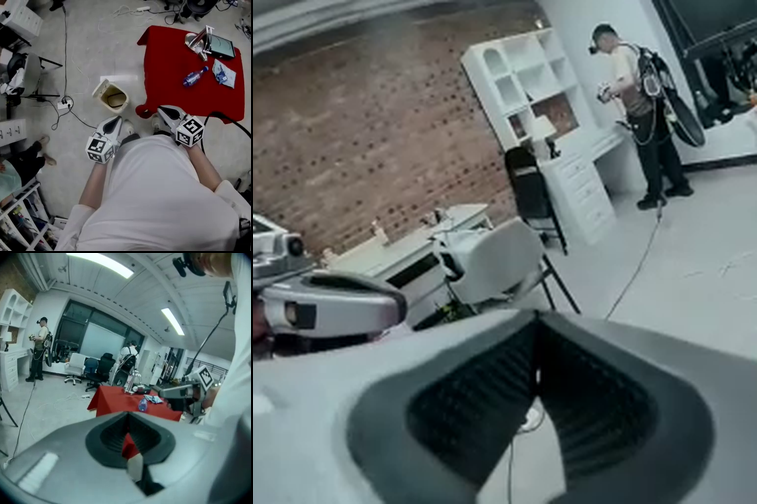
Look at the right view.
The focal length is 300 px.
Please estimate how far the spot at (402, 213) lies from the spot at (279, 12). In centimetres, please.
Best guess: 169 cm.
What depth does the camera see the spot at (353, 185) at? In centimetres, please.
Roughly 213 cm from the viewpoint.
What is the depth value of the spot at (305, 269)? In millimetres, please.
It's about 252 mm away.
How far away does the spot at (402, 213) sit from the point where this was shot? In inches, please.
91 in.
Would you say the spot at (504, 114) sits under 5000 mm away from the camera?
yes
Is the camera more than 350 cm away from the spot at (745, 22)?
no
